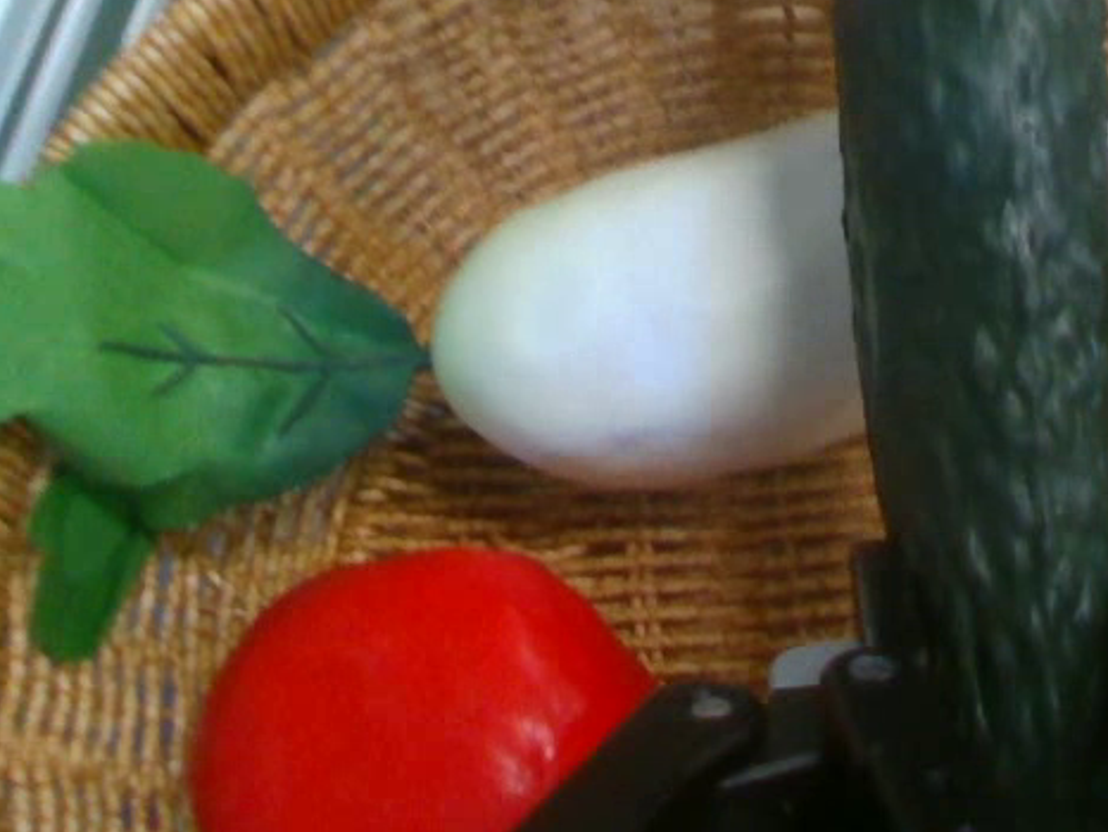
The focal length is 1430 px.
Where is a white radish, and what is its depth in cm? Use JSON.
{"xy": [655, 345], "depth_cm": 23.8}
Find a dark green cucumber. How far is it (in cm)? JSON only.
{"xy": [973, 262], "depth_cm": 16.1}
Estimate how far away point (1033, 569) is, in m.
0.162
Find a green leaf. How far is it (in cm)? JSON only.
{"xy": [167, 345], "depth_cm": 22.7}
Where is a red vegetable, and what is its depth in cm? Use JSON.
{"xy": [391, 740], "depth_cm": 21.3}
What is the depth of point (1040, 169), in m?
0.161
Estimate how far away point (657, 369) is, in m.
0.238
